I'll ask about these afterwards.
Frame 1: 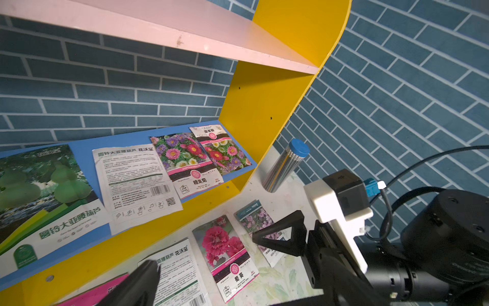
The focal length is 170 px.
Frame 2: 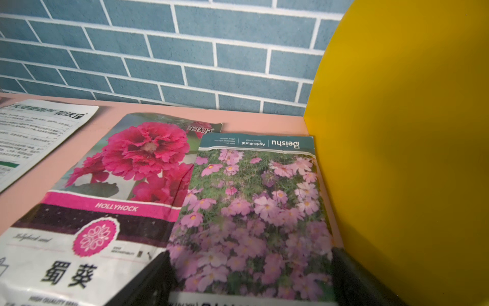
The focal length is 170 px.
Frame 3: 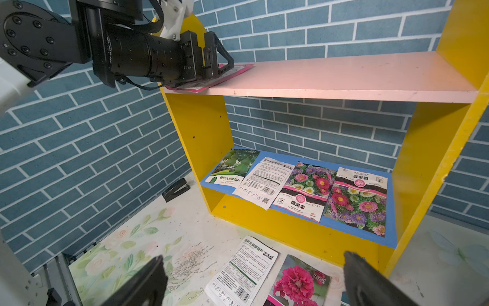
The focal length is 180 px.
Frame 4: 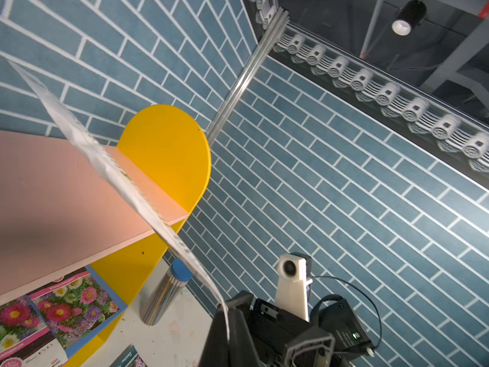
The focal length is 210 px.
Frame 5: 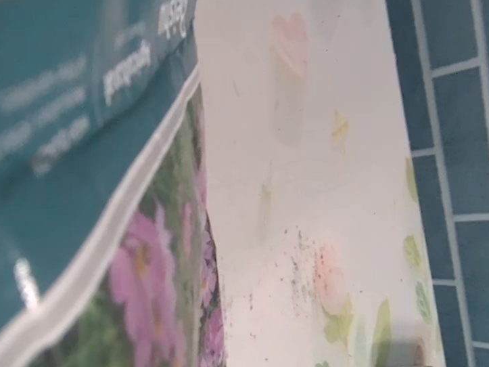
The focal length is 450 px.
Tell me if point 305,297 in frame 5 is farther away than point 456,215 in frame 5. no
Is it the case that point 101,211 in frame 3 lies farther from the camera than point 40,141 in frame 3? yes
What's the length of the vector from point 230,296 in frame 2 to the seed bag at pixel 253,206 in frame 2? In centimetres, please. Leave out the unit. 4.9
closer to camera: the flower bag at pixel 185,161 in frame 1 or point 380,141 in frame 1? flower bag at pixel 185,161 in frame 1
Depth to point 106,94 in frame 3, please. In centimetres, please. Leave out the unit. 61.9
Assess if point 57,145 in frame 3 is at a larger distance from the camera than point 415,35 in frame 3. yes
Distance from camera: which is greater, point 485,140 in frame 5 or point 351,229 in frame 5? point 485,140 in frame 5
